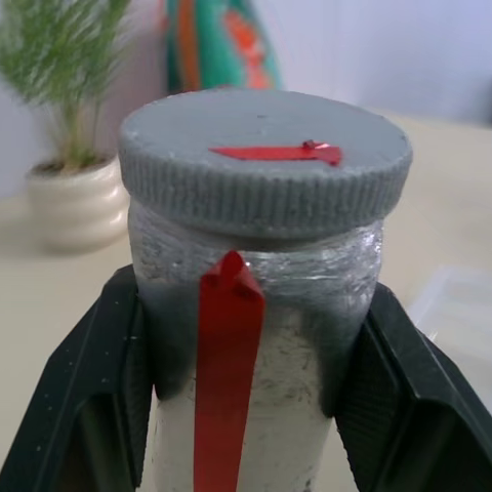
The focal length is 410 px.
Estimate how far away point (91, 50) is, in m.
0.320
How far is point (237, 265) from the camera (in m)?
0.058
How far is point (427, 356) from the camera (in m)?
0.062
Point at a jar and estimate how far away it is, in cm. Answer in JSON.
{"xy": [302, 219], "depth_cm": 5.5}
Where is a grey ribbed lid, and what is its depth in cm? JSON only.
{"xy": [202, 189], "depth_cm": 5.4}
